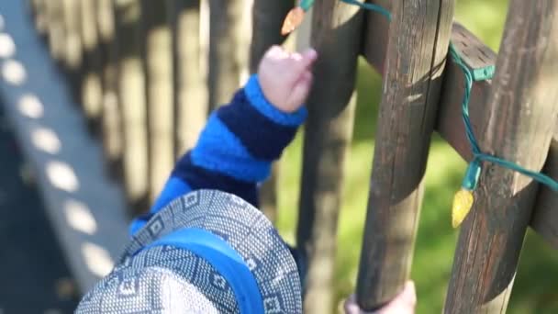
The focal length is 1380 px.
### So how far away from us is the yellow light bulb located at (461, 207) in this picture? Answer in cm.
It's roughly 135.6 cm from the lens.

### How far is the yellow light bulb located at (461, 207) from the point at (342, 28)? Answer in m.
Looks like 0.325 m.

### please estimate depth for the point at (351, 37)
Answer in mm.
I'd estimate 1598 mm.

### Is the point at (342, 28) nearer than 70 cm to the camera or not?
No.

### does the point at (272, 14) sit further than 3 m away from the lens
No.

